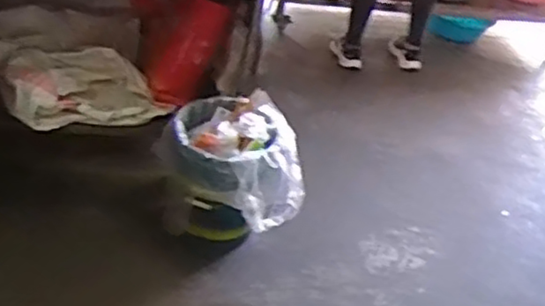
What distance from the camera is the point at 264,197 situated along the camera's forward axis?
182.2cm

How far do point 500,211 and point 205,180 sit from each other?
47.43 inches

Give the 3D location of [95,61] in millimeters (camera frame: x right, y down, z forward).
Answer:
(-565, -293, 2135)

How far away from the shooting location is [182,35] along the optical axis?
2091 millimetres

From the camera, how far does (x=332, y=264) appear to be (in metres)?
2.099

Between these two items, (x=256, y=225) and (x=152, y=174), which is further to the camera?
(x=152, y=174)

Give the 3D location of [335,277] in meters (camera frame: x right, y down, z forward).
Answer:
(0.190, 0.375, 2.043)

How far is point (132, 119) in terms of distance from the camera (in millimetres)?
2101

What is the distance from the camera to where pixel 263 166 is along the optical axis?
1801 millimetres

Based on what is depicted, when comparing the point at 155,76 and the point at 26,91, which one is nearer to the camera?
the point at 26,91

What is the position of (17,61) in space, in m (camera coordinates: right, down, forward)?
(-0.817, -0.294, 2.122)

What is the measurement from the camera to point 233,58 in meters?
2.229

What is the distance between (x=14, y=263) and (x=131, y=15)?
3.502 feet

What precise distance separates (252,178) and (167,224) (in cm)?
33.7

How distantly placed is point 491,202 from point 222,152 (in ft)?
3.774

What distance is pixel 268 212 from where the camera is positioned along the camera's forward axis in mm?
1859

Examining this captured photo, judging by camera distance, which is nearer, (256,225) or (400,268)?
(256,225)

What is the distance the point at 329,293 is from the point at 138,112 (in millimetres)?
810

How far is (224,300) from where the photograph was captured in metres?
1.915

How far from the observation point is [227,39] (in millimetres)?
2207

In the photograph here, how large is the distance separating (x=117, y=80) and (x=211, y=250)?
0.661 metres
